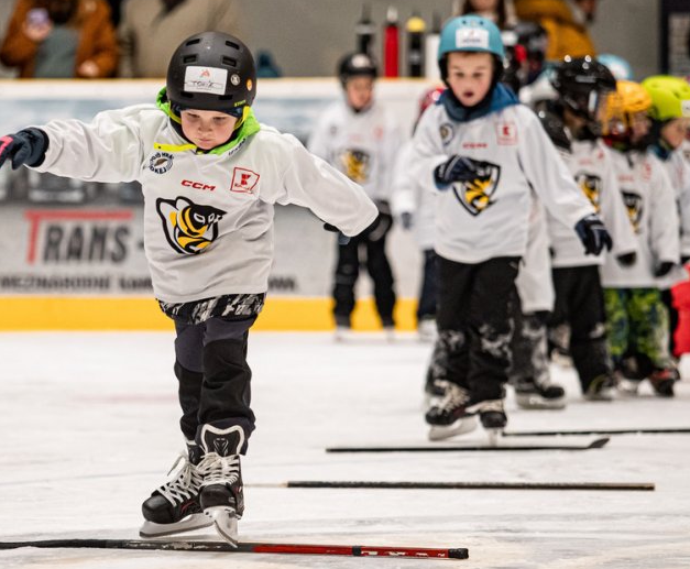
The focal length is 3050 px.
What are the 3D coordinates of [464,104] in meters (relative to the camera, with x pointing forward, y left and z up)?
(10.23, -0.40, 0.61)

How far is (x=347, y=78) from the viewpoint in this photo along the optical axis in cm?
1957

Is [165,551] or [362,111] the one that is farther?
[362,111]

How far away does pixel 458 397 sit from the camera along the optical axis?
1023 cm

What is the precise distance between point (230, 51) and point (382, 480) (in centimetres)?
198

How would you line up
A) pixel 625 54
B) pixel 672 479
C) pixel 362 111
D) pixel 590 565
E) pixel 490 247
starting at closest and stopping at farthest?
pixel 590 565
pixel 672 479
pixel 490 247
pixel 362 111
pixel 625 54

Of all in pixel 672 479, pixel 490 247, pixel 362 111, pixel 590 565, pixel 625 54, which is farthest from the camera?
pixel 625 54

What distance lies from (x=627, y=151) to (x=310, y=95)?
744cm

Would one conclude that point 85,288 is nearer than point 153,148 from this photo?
No

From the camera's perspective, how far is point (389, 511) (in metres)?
7.37

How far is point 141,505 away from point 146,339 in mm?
11676

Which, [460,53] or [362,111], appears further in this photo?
[362,111]

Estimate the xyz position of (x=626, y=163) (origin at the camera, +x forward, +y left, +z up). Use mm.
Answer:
(13217, -1223, 525)

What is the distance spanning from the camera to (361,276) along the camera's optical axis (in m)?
20.6

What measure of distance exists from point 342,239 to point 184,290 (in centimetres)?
53

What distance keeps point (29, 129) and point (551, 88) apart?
7436 mm

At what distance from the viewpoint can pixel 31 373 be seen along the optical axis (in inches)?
585

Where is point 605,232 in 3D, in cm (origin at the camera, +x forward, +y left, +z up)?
(941, -81, 16)

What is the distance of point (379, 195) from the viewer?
65.3ft

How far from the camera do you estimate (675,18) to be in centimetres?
2575

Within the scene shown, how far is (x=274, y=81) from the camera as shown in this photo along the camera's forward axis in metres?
20.5

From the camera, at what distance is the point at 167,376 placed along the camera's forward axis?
1460 centimetres

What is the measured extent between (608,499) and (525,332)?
4.88 metres
